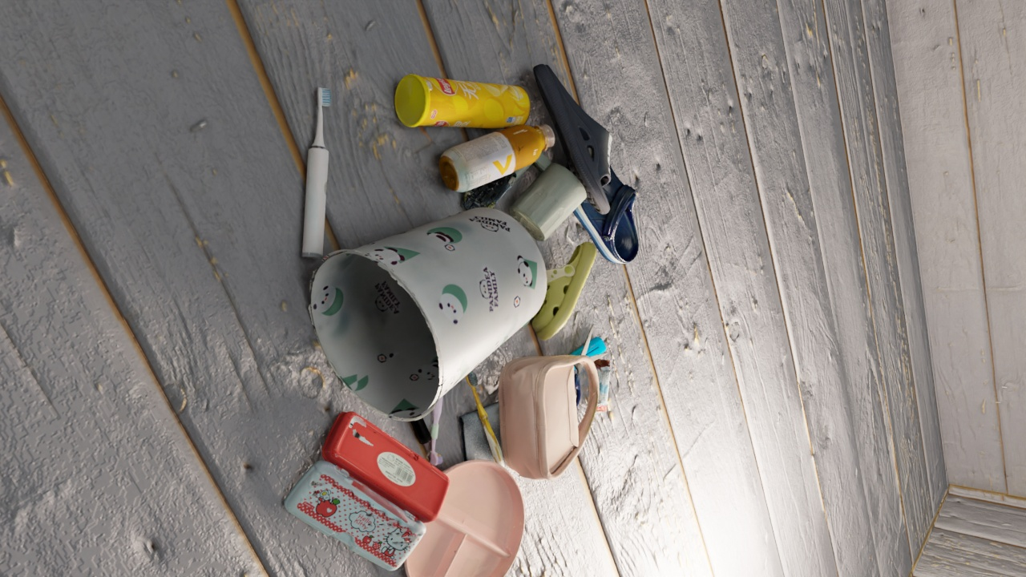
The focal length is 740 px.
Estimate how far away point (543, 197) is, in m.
1.154
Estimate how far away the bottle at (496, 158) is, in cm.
111.9
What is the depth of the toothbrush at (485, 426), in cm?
115.1
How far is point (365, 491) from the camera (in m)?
0.966
